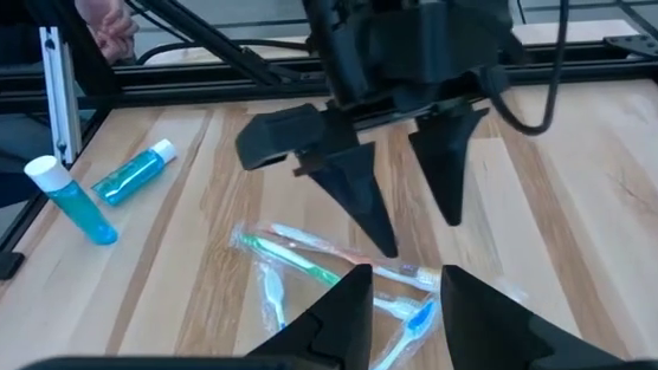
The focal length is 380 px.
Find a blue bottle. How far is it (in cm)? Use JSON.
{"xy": [45, 170], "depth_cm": 29.8}
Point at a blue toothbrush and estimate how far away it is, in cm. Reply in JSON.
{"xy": [415, 326], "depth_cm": 29.3}
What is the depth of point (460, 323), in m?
0.086
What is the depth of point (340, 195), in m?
0.230
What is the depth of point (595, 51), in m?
0.523
